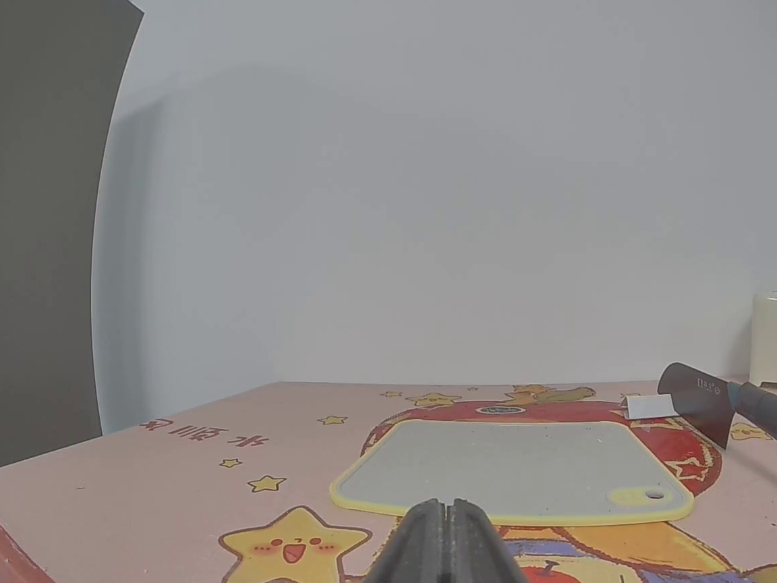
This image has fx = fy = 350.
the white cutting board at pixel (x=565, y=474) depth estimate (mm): 251
